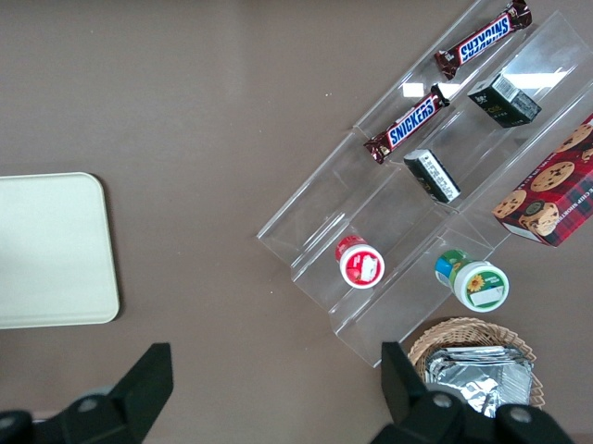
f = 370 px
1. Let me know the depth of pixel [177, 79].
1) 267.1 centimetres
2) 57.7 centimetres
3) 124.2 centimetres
2
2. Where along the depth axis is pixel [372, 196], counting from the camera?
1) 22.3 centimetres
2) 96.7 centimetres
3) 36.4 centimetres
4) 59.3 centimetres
4
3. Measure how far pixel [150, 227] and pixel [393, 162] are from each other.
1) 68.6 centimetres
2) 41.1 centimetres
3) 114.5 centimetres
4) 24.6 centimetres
2
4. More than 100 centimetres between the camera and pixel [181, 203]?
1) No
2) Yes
1
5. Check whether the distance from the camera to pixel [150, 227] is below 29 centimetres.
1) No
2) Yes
1
